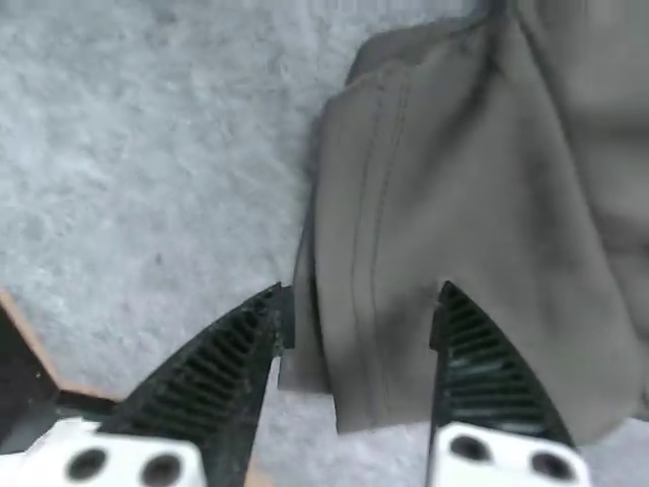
**Question:** Checking: how far is the point at (226, 260) from my camera right now?
**Answer:** The camera is 13.6 cm from the point at (226, 260).

**Question:** Checking: how far is the point at (360, 426) from my camera right now?
**Answer:** The camera is 16.5 cm from the point at (360, 426).

**Question:** Checking: how far is the point at (72, 248) from my camera right now?
**Answer:** The camera is 13.6 cm from the point at (72, 248).

**Question:** Checking: how far is the point at (98, 17) from my camera right now?
**Answer:** The camera is 10.7 cm from the point at (98, 17).

**Question:** Checking: how far is the point at (321, 88) from my camera right now?
**Answer:** The camera is 11.4 cm from the point at (321, 88).

**Question:** Checking: how far is the point at (384, 32) from my camera right now?
**Answer:** The camera is 10.8 cm from the point at (384, 32).

**Question:** Find the real distance, not the image one, between the point at (510, 133) and the point at (72, 248).
**Answer:** They're about 12.6 cm apart.

**Question:** What is the Euclidean distance between the point at (321, 88) and the point at (226, 260)?
**Answer:** Looks like 5.6 cm.

